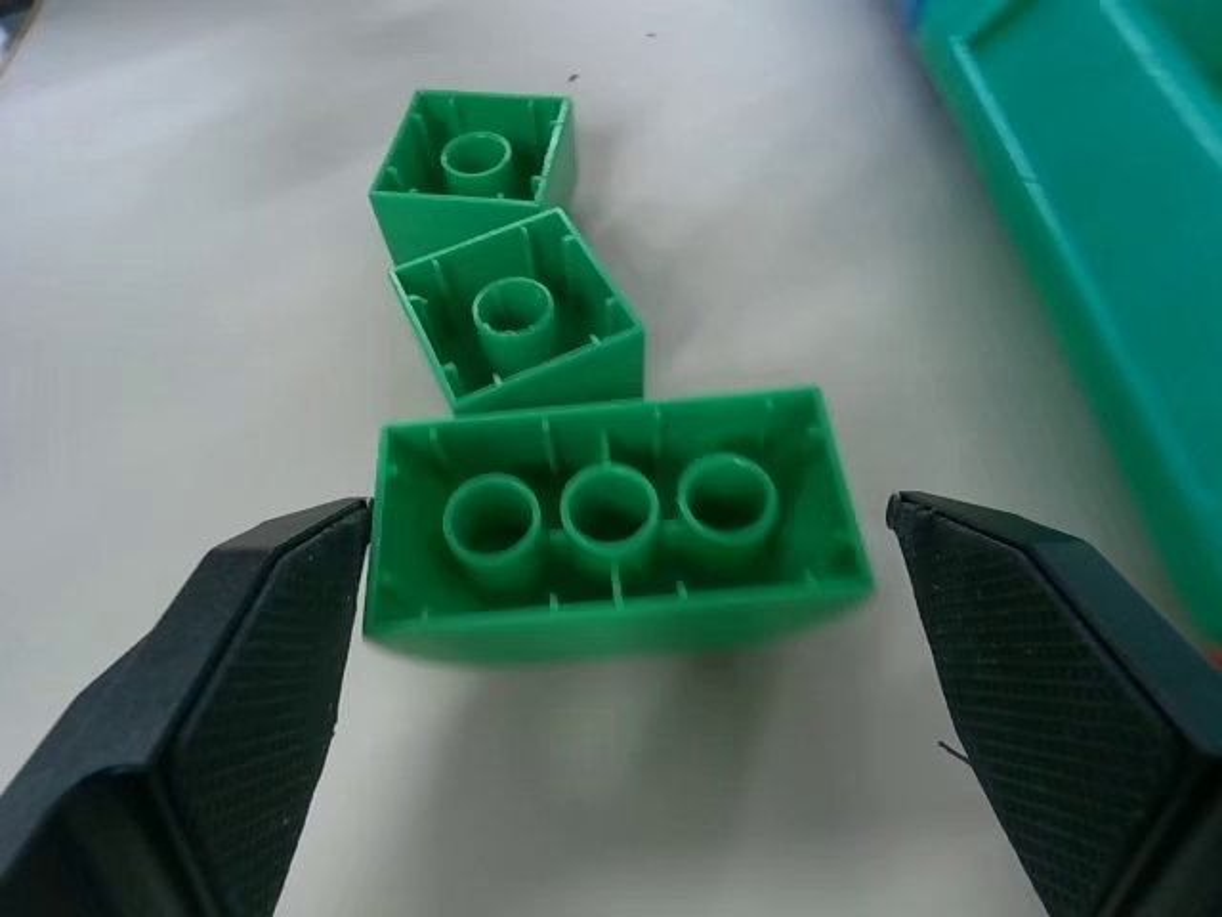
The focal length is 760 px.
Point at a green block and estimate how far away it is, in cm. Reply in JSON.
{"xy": [478, 161], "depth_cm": 15.3}
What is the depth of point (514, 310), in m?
0.129
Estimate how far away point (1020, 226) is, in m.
0.127
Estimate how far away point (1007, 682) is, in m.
0.075
